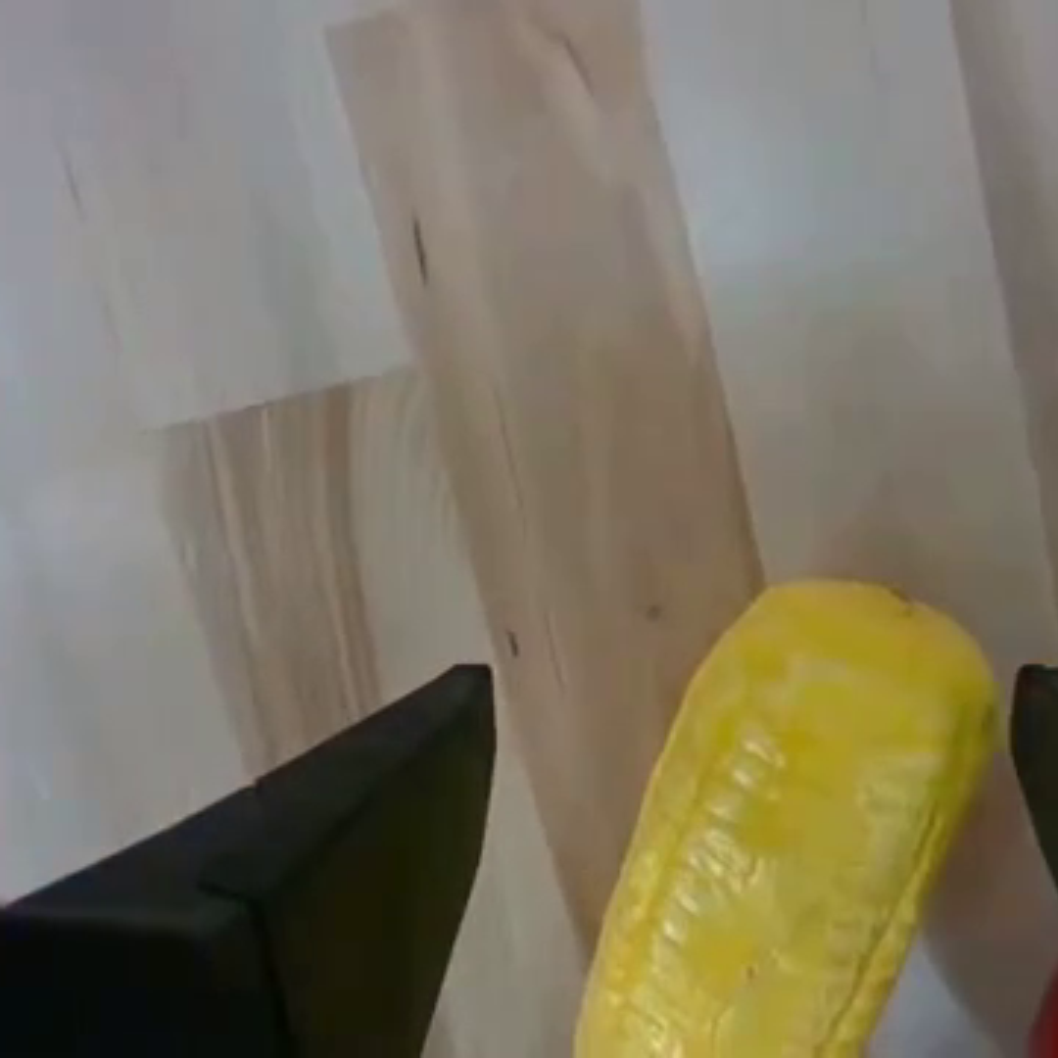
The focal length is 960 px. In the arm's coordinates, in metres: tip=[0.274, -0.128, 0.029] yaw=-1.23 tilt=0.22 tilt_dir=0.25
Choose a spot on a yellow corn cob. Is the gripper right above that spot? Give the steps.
Yellow corn cob: at (830, 745)
Going straight down, the gripper lands at: (754, 686)
Error right in the picture ≈ 0.008 m
Error up in the picture ≈ -0.006 m
Picture right, in the arm's axes = (cos(yaw), sin(yaw)) = (cos(-1.23), sin(-1.23)) = (0.334, -0.942)
Picture up, in the arm's axes = (-sin(yaw), cos(yaw)) = (0.942, 0.334)
Move = error right · picture right + error up · picture up = 0.008 · (0.334, -0.942) + (-0.006) · (0.942, 0.334) = (-0.003, -0.010) m
Goal = tip + move = (0.274, -0.128) + (-0.003, -0.010) = (0.271, -0.138) m
Length of the move = √((-0.003)² + (-0.010)²) = 0.010 m
Lined up (within 0.02 m)? 0.010 < 0.02, so yes
